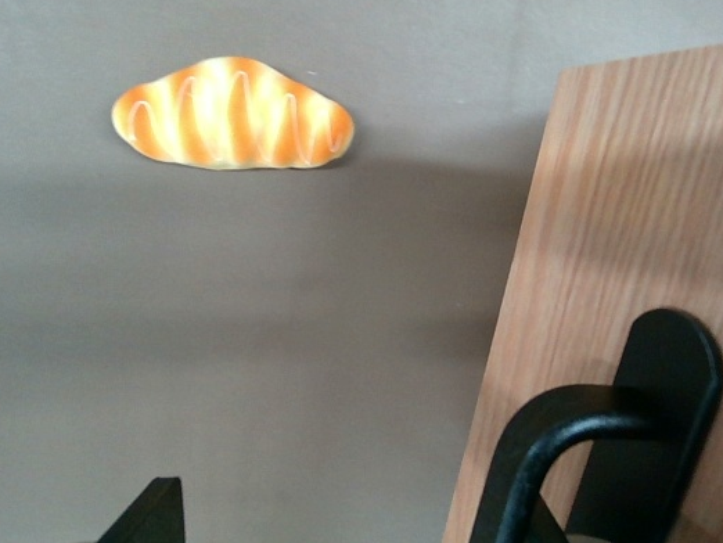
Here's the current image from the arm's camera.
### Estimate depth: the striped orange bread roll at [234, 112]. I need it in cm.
30.1 centimetres

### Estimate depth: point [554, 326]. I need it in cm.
18.1 centimetres

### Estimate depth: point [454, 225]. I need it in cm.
37.4 centimetres

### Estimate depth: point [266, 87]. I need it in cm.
30.5 centimetres

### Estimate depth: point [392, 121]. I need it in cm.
34.9 centimetres

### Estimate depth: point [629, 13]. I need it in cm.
34.7 centimetres

